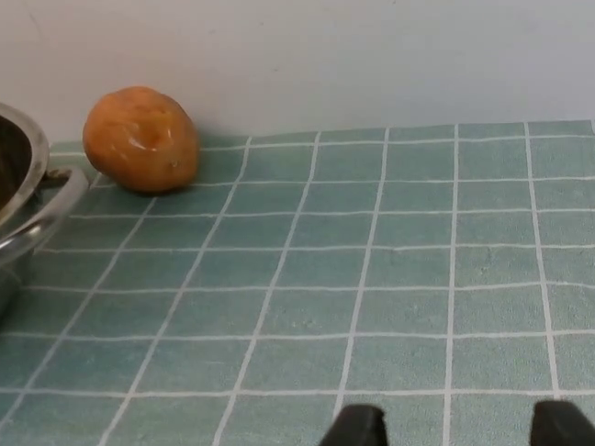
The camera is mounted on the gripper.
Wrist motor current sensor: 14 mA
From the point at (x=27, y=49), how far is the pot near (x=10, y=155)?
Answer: 17.1 cm
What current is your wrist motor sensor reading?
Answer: 14 mA
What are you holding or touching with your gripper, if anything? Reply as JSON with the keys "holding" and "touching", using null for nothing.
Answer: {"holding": null, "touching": null}
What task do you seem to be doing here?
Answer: It isn't certain, but it may be moving the round orange-brown object to or from the metal container on the tiled counter.
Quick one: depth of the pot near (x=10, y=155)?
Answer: 47.4 cm
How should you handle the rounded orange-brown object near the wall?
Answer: Grip it gently around its sides, as it is rounded and could roll or slip.
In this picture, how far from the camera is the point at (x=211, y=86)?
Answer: 60.4 cm
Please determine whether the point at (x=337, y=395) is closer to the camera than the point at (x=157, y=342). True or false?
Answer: true
